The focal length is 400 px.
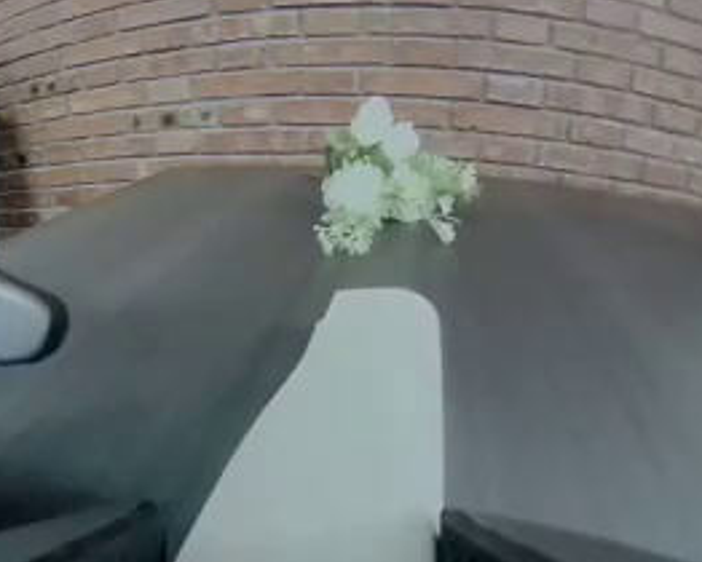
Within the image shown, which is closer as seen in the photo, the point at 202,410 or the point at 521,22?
the point at 202,410

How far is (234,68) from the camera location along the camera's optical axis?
78.0 cm

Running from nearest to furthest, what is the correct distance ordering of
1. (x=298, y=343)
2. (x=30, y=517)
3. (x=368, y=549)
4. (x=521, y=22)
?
(x=368, y=549) → (x=30, y=517) → (x=298, y=343) → (x=521, y=22)

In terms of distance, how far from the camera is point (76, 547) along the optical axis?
50mm

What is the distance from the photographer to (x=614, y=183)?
79.0 centimetres

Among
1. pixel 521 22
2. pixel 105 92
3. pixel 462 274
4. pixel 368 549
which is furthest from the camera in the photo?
pixel 105 92

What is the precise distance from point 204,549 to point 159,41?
0.979 m

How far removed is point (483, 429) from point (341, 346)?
0.081 m

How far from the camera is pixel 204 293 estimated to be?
27.0 cm

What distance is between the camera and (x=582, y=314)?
0.865 feet

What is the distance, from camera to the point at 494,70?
0.739 meters

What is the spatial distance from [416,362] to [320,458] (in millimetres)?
46

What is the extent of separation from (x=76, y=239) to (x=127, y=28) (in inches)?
26.87

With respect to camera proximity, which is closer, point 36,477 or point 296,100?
point 36,477

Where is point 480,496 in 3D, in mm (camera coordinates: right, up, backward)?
(49, -77, -135)

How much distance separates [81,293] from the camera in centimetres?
26.2

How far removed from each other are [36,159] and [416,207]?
1.079m

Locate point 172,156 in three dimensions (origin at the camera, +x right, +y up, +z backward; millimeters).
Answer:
(-405, 298, -870)

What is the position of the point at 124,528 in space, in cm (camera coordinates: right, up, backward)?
(-4.3, -4.8, -6.3)

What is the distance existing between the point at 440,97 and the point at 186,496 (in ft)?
2.675

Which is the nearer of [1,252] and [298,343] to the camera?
[298,343]

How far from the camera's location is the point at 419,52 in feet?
2.428

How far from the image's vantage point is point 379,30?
73.0 centimetres
